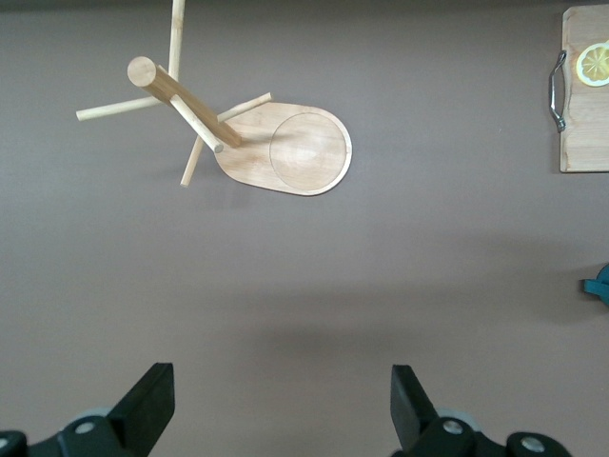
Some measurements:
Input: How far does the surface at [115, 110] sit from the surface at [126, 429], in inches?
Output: About 12.6 in
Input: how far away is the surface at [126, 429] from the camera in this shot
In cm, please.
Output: About 11.3 cm
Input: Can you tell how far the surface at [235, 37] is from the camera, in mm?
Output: About 581 mm
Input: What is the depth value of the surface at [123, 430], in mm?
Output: About 112 mm
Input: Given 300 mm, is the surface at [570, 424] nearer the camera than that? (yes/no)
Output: No
